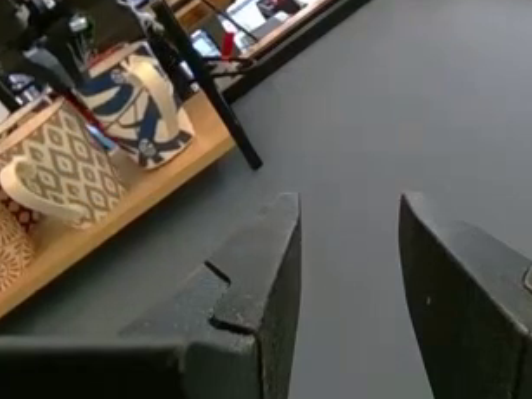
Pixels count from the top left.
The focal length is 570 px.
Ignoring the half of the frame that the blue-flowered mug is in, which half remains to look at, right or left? right
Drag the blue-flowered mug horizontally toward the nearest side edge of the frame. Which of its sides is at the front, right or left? left
